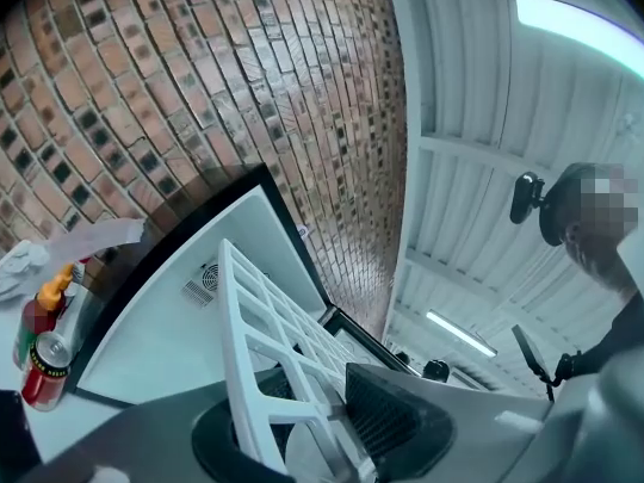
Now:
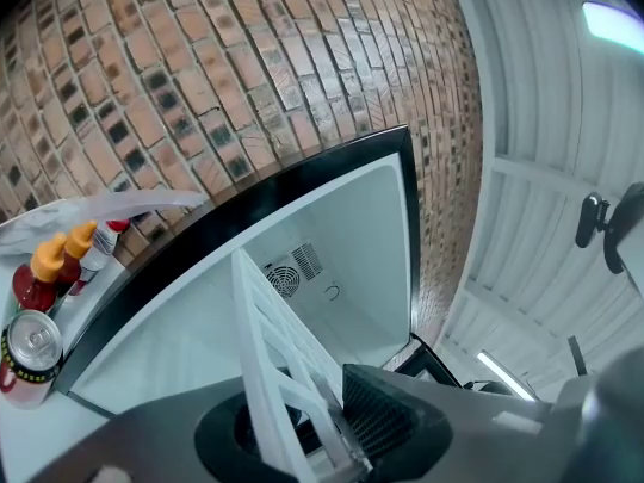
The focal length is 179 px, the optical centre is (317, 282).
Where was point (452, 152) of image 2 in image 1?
[372, 137]
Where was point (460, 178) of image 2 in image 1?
[383, 160]
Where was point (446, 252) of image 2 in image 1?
[378, 227]
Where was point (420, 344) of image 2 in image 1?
[336, 309]
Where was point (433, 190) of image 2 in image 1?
[354, 175]
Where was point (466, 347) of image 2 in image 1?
[418, 309]
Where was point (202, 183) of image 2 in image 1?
[139, 204]
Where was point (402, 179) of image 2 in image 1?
[268, 200]
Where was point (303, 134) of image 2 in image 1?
[220, 147]
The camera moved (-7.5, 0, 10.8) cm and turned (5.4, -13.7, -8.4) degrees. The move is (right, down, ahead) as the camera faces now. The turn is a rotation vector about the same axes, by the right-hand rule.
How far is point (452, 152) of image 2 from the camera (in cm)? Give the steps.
Match in image 1: (372, 137)
Lens distortion: too large to triangulate
Depth by eye ≈ 60.8 cm
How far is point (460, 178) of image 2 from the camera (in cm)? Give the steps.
Match in image 1: (383, 160)
Lens distortion: too large to triangulate
Depth by eye ≈ 73.5 cm
